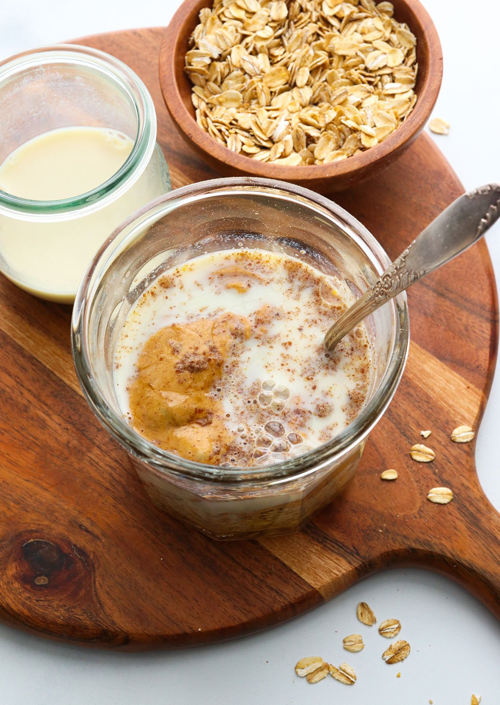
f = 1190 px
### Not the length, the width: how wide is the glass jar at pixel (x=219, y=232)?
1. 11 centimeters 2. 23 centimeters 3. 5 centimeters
1

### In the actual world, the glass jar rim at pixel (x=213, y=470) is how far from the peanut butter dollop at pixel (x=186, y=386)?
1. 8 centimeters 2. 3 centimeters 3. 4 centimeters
3

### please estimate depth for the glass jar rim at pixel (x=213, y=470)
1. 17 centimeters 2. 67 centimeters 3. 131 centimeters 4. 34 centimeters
4

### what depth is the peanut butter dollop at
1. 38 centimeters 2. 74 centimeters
1

